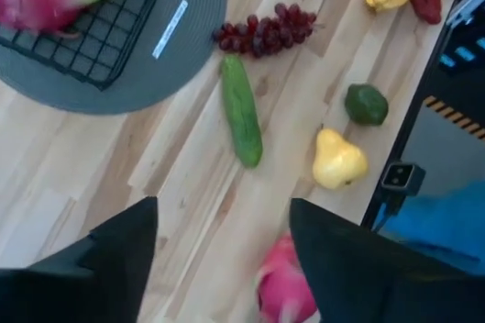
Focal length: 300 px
If the photo were rotated 90 degrees counterclockwise, would the dragon fruit at x=40, y=12 appear below or above the avocado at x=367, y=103? Answer in JSON.
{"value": "below"}
Switching this landscape shot to portrait by rotating it 90 degrees to the right, is the yellow pear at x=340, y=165 above or below the dragon fruit at x=40, y=12? Answer in JSON.
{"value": "below"}
Would a line sliding down from the top of the photo reach the cucumber before the dragon fruit at x=40, y=12? Answer in JSON.
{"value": "no"}
If you pan a magnifier downward starting at the photo's top edge, which of the dragon fruit at x=40, y=12 or the avocado does it pass over first? Answer in JSON.
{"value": "the dragon fruit"}
Suppose a toss meant for the cucumber hit the avocado instead. Did it go wide to the left or right of the target, as seen by the camera? Answer in JSON.
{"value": "right"}
Counting the yellow pear and the cucumber, how many lie further right in the image than the cucumber: none or one? Answer in JSON.
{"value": "one"}
